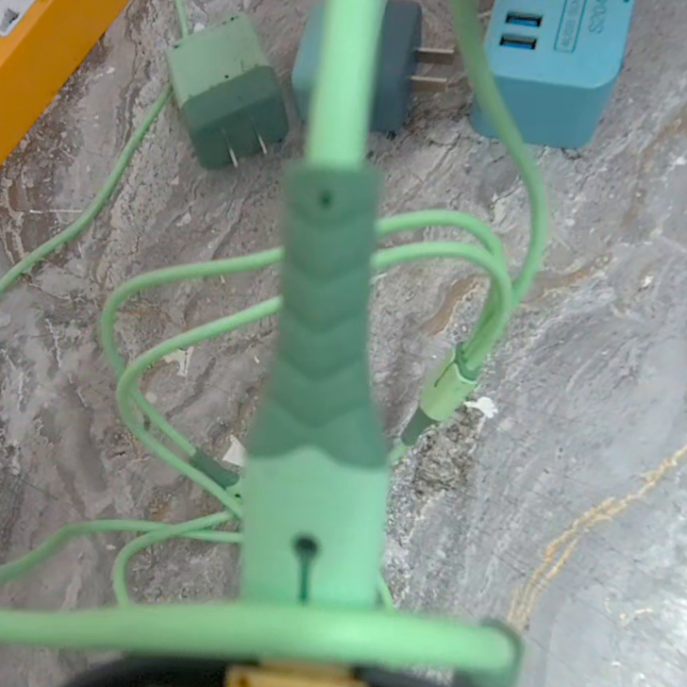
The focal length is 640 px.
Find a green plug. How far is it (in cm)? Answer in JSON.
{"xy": [222, 77], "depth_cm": 25.4}
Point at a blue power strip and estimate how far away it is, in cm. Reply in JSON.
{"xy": [561, 14], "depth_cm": 23.2}
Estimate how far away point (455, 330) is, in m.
0.242
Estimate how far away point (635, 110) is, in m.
0.250
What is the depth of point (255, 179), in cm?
27.3
